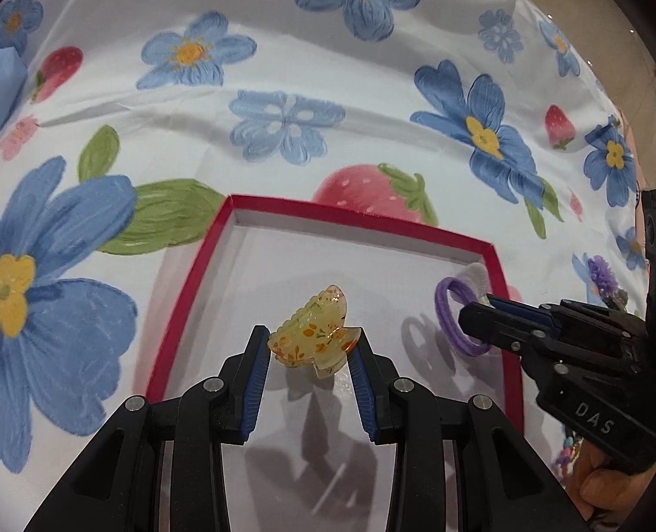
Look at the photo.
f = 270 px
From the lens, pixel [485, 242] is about 19 centimeters away.
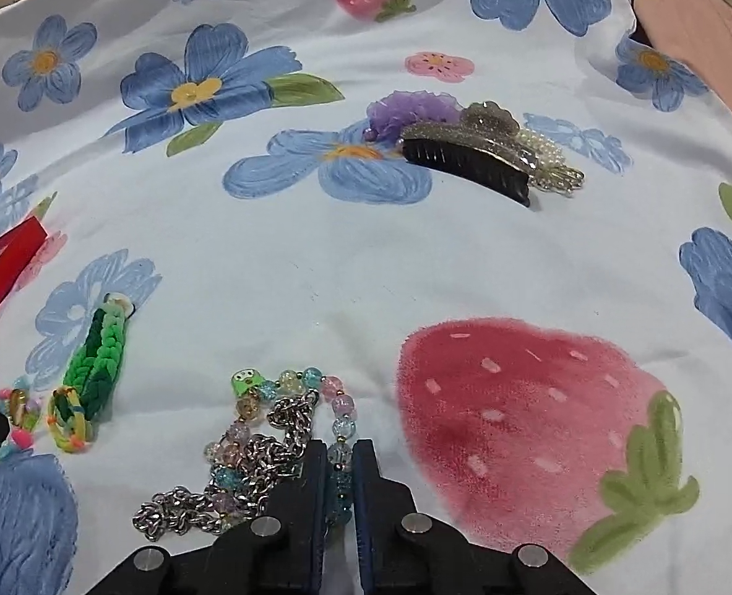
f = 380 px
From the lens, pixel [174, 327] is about 17 centimeters away.
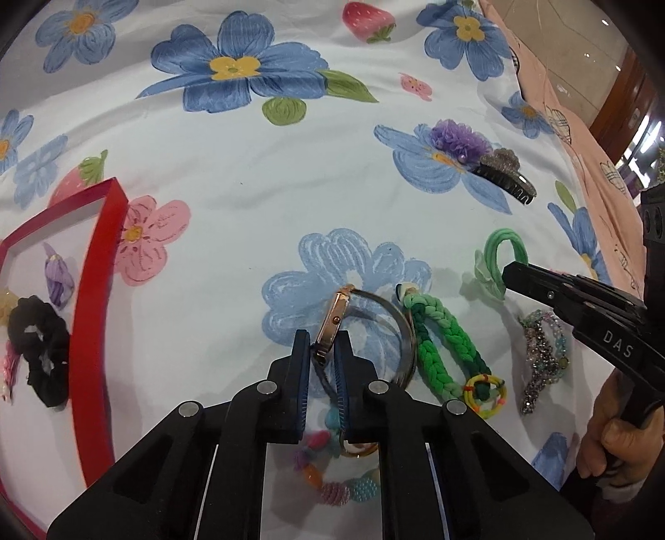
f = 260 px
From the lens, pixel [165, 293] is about 13 centimeters away.
